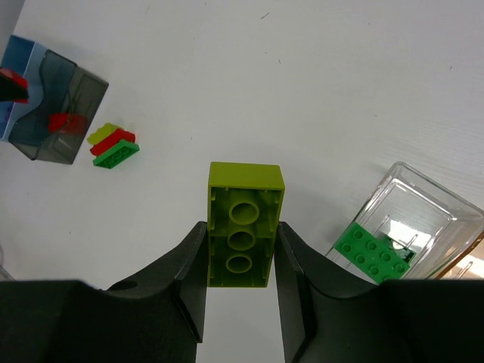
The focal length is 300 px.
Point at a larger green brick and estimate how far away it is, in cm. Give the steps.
Location: (246, 192)
Edges: (208, 224), (277, 227)
Size in pixels = √((277 − 208)² + (227 − 224)²) = 69 px
Physical size ≈ 3.1 cm
Distance from the camera = focal length × physical size / size in pixels = 300 × 3.1 / 69 = 13.5 cm
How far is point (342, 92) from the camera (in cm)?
34.1
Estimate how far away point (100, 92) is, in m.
0.490
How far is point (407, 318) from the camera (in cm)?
3.4
